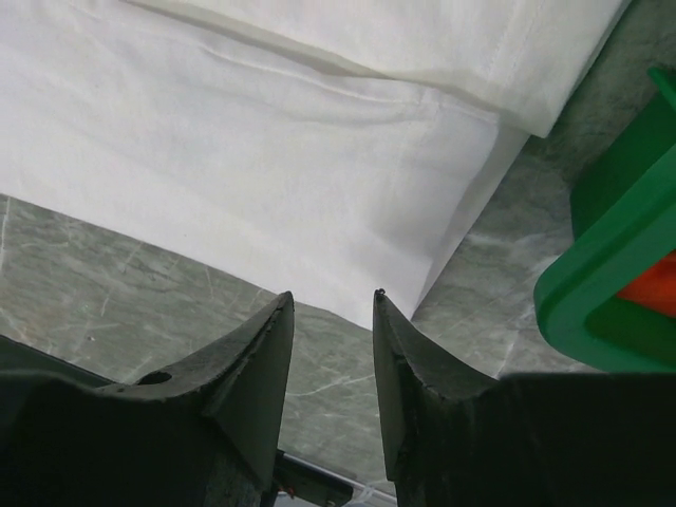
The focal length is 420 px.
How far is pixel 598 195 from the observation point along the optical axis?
12.7cm

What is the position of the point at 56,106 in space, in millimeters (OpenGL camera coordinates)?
(-131, 66, -186)

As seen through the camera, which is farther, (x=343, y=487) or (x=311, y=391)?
(x=343, y=487)

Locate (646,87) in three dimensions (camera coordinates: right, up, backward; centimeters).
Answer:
(9.0, 4.9, -12.3)

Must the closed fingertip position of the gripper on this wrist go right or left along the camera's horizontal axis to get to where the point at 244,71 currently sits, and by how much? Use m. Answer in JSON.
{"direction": "left", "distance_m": 0.032}

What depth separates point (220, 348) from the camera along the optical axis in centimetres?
9.5

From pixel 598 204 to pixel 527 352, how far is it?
11.3cm

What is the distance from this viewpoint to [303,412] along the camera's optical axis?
33.0cm

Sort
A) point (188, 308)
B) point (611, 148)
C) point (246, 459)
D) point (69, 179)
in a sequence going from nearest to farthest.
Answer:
point (246, 459) < point (611, 148) < point (69, 179) < point (188, 308)

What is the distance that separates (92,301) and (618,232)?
325 mm

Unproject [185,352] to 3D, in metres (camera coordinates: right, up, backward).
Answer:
(-0.122, -0.077, -0.314)

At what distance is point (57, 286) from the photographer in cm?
29.9

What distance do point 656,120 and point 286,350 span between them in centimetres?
12.9

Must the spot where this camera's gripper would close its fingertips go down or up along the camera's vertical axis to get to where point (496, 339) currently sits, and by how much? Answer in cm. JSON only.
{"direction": "down", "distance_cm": 2.7}

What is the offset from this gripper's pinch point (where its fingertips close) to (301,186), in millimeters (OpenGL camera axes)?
(-14, 47, -32)

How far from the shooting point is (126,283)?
27.1 cm

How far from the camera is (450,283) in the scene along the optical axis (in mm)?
197

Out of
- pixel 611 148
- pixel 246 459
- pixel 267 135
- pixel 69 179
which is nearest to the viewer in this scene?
pixel 246 459

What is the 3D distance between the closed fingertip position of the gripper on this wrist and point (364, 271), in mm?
59

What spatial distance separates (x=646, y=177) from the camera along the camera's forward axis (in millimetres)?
88

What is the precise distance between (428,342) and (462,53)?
9.1 centimetres

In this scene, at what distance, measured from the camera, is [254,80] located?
0.154 m

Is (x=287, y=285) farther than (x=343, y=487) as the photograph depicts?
No

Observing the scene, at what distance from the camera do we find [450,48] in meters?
0.130

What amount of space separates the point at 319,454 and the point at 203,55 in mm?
349

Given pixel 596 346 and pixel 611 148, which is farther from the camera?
pixel 611 148

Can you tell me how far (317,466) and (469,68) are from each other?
1.281ft
